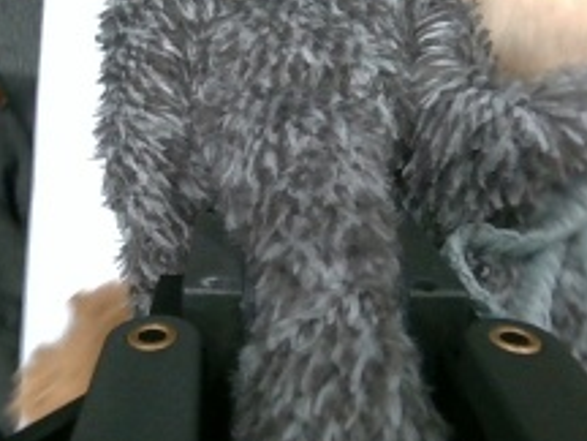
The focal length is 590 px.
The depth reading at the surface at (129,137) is 10.3cm.
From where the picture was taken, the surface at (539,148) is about 9.7cm away.
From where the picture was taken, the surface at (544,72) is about 11.4cm away.
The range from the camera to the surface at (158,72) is 11.3cm.
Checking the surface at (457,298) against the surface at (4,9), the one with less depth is the surface at (457,298).
